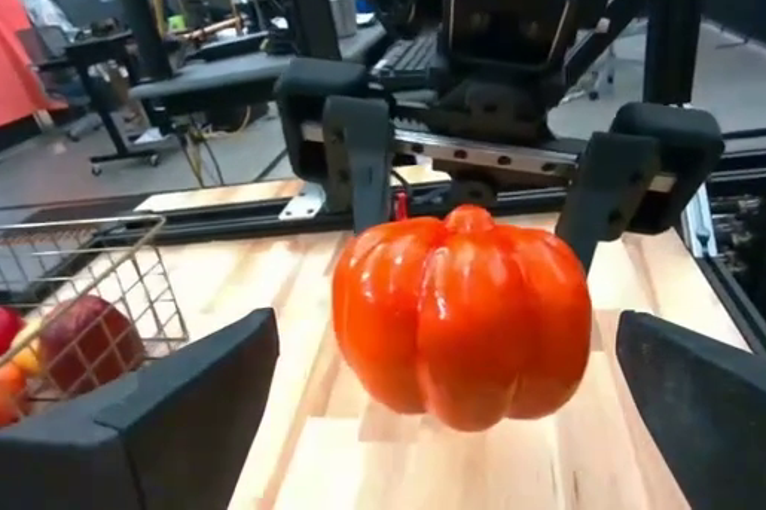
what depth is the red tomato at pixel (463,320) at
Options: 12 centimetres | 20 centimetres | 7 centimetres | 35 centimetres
12 centimetres

